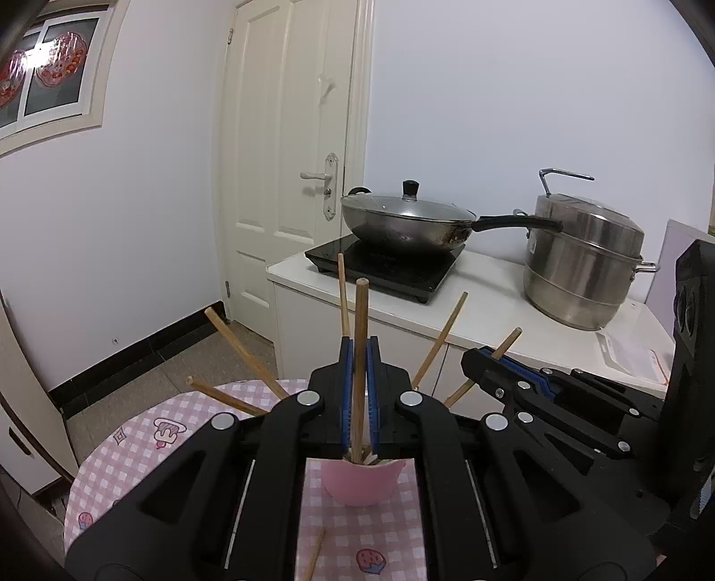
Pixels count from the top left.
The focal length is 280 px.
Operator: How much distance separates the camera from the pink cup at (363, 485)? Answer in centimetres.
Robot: 18.3cm.
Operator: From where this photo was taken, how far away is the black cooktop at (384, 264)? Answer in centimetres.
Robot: 55.2cm.
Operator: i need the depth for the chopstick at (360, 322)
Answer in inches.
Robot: Close to 4.6in.
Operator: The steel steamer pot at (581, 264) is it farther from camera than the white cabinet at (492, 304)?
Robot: Nope.
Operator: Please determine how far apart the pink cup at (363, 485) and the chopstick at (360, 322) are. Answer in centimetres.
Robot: roughly 16.9cm
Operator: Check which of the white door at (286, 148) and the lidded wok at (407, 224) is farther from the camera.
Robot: The more distant is the white door.
